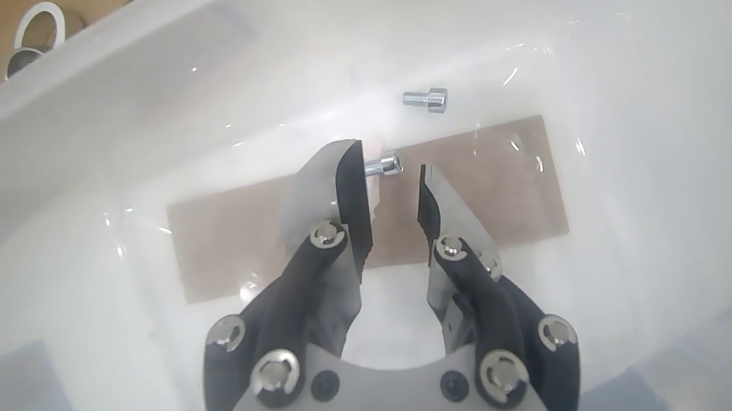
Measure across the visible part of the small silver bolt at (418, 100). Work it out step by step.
True size ≈ 2.3 cm
Opposite edges: (403, 100), (447, 100)
Apparent size = 447 − 403 = 44 px
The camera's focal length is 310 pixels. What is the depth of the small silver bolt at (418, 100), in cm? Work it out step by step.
Depth = focal length × true size ÷ apparent size = 310 × 2.3 ÷ 44 = 16.2 cm
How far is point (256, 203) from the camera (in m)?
0.171
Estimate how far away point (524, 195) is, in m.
0.153
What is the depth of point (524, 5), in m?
0.155
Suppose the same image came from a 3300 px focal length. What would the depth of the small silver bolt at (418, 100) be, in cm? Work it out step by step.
Depth = focal length × true size ÷ apparent size = 3300 × 2.3 ÷ 44 = 172.5 cm
